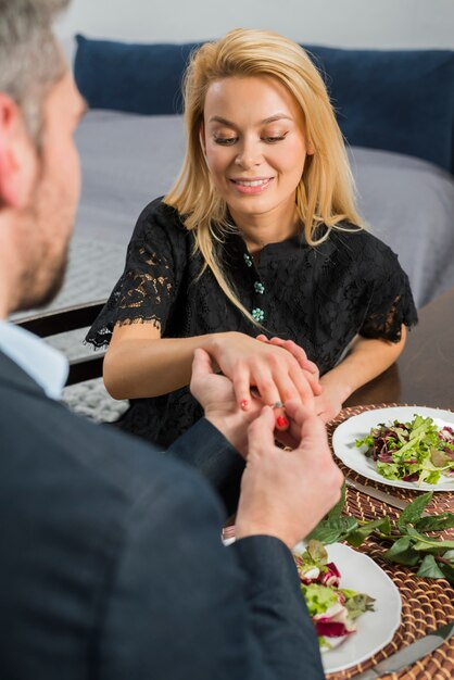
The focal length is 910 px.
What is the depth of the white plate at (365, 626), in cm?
91.1
